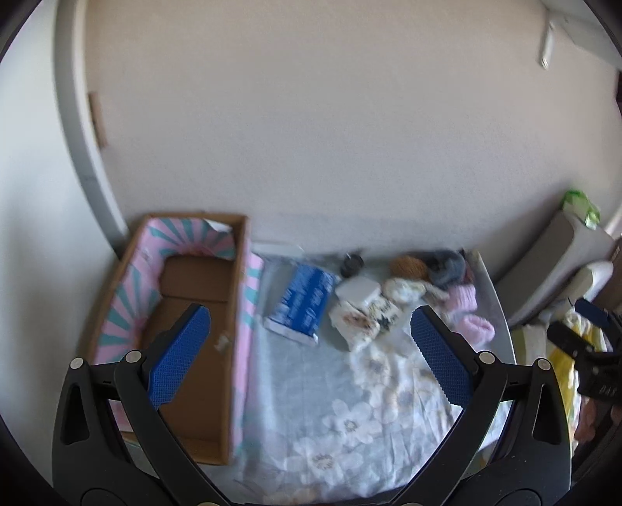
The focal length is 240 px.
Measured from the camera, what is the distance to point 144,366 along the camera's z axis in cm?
6.0

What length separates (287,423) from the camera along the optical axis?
0.25 m

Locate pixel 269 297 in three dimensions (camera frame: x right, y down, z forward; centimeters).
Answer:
(-6.2, 6.5, 36.5)

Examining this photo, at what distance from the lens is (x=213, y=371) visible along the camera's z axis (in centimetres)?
28.6

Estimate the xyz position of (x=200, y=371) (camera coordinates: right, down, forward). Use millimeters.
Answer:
(-152, 162, 281)

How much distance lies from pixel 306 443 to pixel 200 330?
24.5 cm

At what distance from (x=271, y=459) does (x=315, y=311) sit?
0.22m

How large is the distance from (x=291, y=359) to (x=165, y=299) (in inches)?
8.87

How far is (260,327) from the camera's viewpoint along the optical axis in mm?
331

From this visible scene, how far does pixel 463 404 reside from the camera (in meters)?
0.06

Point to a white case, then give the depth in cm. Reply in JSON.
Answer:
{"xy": [357, 290], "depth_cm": 37.5}

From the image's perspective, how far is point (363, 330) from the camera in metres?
0.33

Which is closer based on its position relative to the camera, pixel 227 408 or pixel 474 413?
pixel 474 413

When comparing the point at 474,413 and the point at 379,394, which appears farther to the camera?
the point at 379,394

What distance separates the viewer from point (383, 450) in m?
0.23

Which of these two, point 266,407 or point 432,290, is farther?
point 432,290

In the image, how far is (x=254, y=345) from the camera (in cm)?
31.0

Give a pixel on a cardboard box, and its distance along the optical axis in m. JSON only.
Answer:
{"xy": [201, 369], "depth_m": 0.283}

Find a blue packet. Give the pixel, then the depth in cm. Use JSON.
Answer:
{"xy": [302, 303], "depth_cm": 35.3}

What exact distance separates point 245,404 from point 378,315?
0.767 feet
